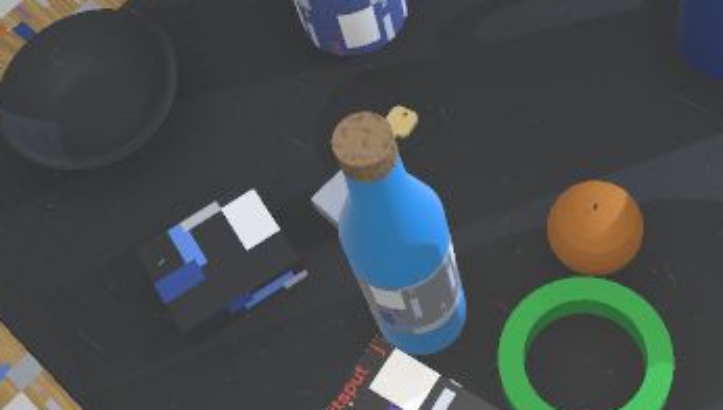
Is pixel <575, 208> at less than 40 centimetres from the camera? Return a boolean.
Answer:
False
Using depth, how far is pixel <364, 122> from pixel <571, 195>?
Answer:
They're about 21.1 centimetres apart.
From the camera's point of view, is pixel <719, 30> more than 100 centimetres away? Return a boolean.
Answer:
False
the depth at pixel <571, 195>?
Answer:
67.4 centimetres or so.
distance camera pixel <364, 122>
Answer:
Roughly 51.3 centimetres from the viewpoint.
What's the camera depth reading for pixel <446, 348>?
Answer:
About 69.8 centimetres.
What is the Euclidean distance between pixel <164, 256> and pixel <575, 208>?
Answer:
Best guess: 27.9 centimetres.
In this picture, how far from the camera is pixel <164, 256>?
Answer:
Around 73.3 centimetres.
